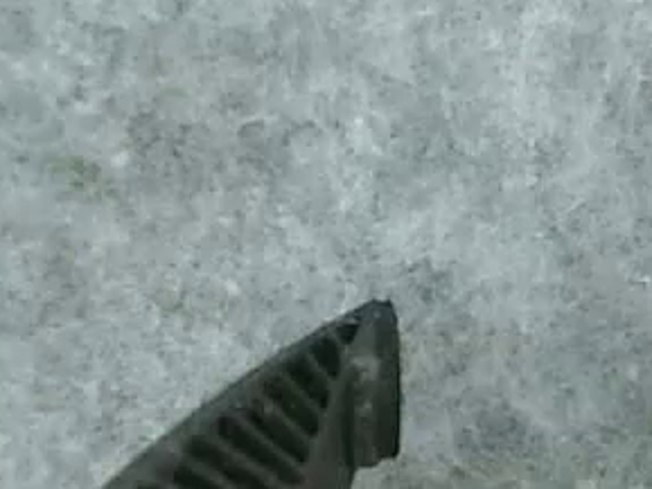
* **the spot at 267,341 range from camera:** 13 cm
* **the spot at 251,41 camera range:** 13 cm
* **depth at the spot at 650,64:** 13 cm
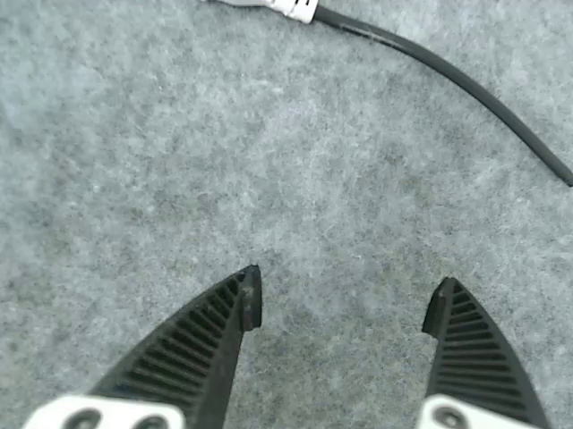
* **the spot at 149,331 range from camera:** 12 cm
* **the spot at 411,126 camera range:** 15 cm
* **depth at the spot at 95,91:** 12 cm
